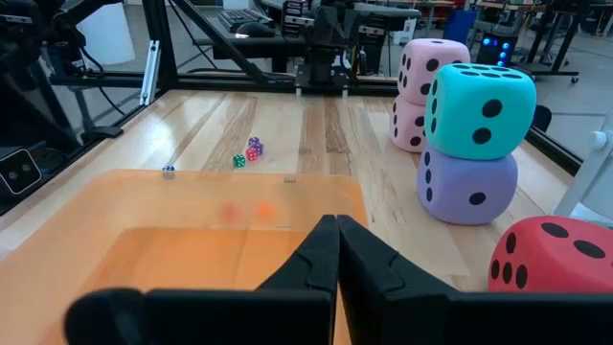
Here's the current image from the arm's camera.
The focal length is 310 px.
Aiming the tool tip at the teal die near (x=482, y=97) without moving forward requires 0.15 metres to the right and 0.02 metres up.
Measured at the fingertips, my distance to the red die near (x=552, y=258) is 0.19 metres.
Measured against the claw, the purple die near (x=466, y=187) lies right.
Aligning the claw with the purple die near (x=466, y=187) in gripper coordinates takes 0.16 metres to the right and 0.07 metres down.
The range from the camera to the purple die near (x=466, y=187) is 0.32 metres.
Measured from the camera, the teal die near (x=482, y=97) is 0.28 metres away.
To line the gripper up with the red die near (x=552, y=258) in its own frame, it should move 0.15 metres to the right and 0.07 metres down.
